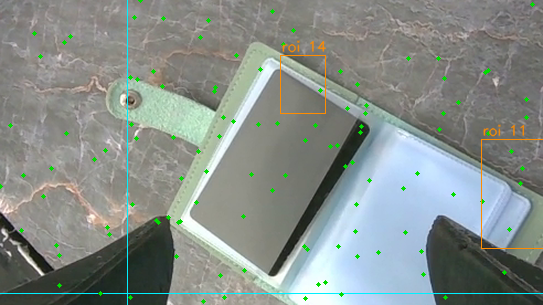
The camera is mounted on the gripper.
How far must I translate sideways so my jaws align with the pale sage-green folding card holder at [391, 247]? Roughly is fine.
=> right: 0.04 m
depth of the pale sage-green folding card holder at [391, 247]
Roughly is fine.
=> about 0.21 m
